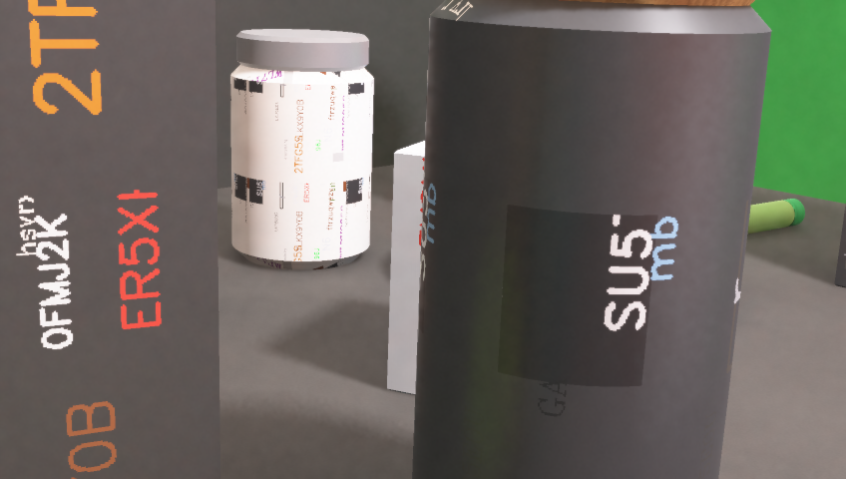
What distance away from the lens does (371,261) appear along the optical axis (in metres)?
0.52

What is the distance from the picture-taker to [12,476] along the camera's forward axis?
22.8 cm

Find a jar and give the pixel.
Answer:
(301,148)

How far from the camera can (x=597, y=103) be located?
0.20 m

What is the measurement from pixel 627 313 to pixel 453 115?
53 millimetres

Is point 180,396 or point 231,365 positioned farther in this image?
point 231,365

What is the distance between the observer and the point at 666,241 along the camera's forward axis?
0.21 meters

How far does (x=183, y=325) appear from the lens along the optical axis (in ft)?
0.77

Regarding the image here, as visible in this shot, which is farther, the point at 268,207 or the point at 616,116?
the point at 268,207

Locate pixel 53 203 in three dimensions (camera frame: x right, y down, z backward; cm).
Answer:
(-7.6, -0.7, -21.7)

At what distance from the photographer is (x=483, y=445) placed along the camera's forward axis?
22.5 cm

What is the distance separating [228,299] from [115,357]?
224mm

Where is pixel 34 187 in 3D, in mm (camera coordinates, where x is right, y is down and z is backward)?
(-79, -11, -215)

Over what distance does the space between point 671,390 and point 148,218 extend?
116 millimetres

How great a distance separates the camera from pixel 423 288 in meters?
0.24

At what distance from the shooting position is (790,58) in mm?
881

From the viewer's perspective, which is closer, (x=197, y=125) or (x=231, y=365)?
(x=197, y=125)

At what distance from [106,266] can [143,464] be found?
0.156 feet
